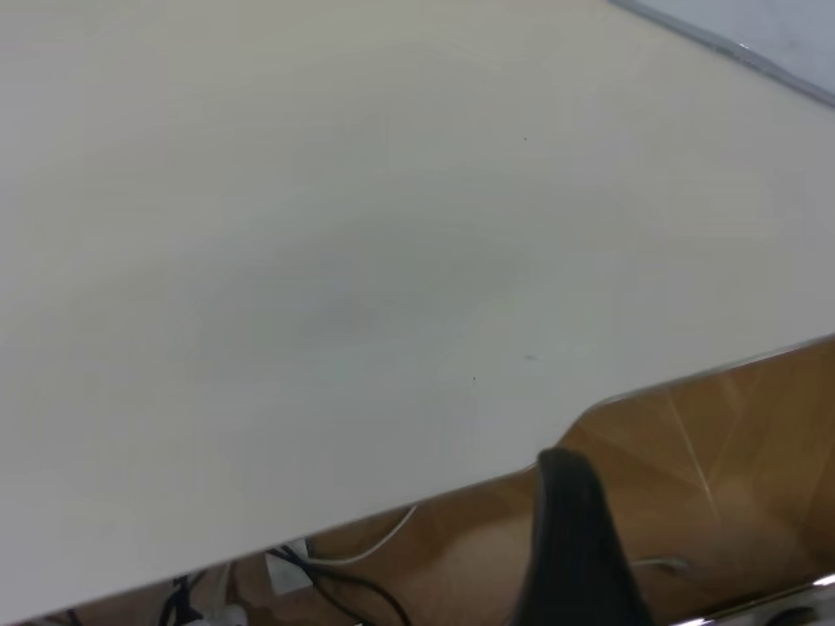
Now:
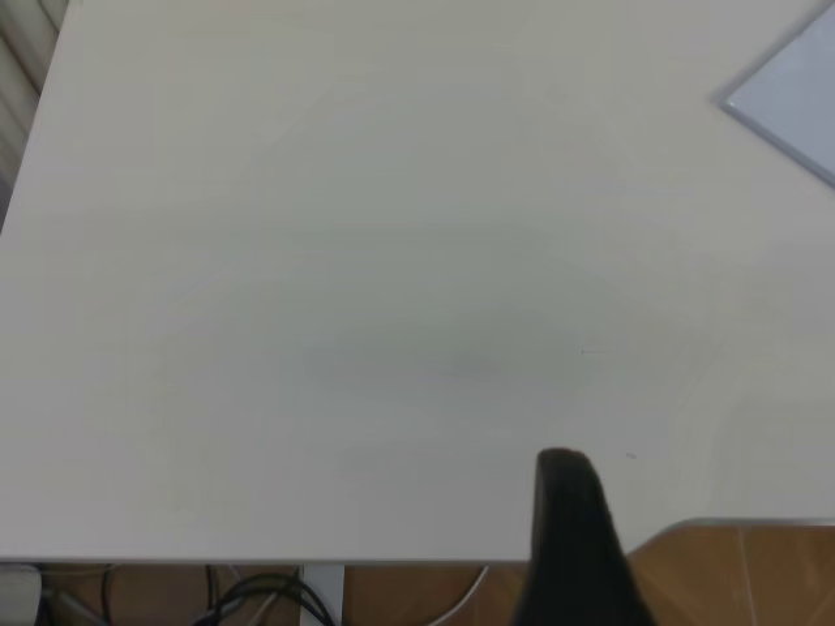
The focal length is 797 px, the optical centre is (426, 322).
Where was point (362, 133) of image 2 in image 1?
[166, 85]
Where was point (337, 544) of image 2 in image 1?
[265, 530]
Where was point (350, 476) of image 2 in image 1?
[260, 459]
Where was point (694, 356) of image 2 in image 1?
[569, 239]
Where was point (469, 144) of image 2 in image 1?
[286, 69]
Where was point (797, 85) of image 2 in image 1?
out of view
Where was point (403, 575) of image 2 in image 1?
hidden
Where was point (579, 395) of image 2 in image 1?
[468, 310]
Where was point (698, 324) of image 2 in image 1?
[565, 204]
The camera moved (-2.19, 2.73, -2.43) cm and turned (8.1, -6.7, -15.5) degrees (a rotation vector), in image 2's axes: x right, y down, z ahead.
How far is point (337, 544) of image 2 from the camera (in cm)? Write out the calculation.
Same point in image 1: (265, 530)
Lens distortion: small
Corrected for the turn = (265, 530) rotated by (-8.1, 6.7, 15.5) degrees = (288, 608)
Disparity in y = 608 - 544 = 64 px
Pixels from centre = 608 - 322 = 286 px
Depth = (focal length · move down - pixels from centre · move ahead) / disparity = (797 · 2.73 - 286 · (-2.43)) / 64 = (2175.81 - (-694.98)) / 64 = 2870.79 / 64 = 44.9 cm
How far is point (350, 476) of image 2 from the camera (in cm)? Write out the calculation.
Same point in image 1: (260, 459)
Lens distortion: small
Corrected for the turn = (260, 459) rotated by (-8.1, 6.7, 15.5) degrees = (305, 535)
Disparity in y = 535 - 476 = 59 px
Pixels from centre = 535 - 322 = 213 px
Depth = (focal length · move down - pixels from centre · move ahead) / disparity = (797 · 2.73 - 213 · (-2.43)) / 59 = (2175.81 - (-517.59)) / 59 = 2693.4 / 59 = 45.7 cm
